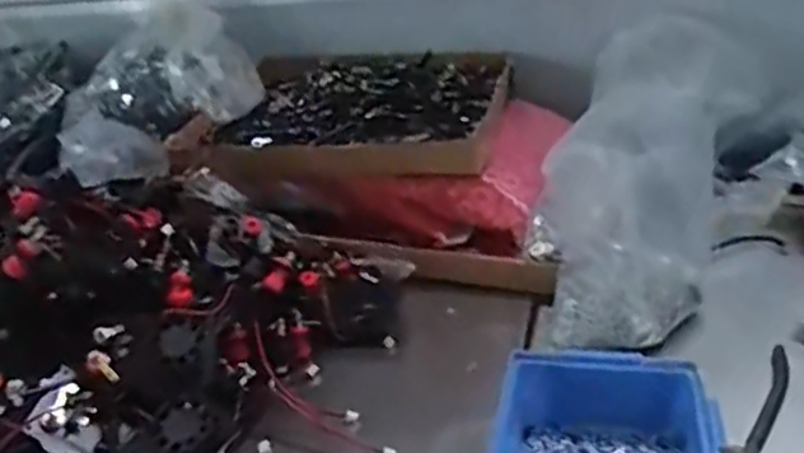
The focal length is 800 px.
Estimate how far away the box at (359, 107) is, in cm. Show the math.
Endpoints: (218, 128), (499, 124)
True size ≈ 28.2 cm
Size in the image = √((499 − 218)² + (128 − 124)²) = 281 px
Distance from the camera = focal length × true size ÷ size in the image = 800 × 28.2 ÷ 281 = 80.3 cm
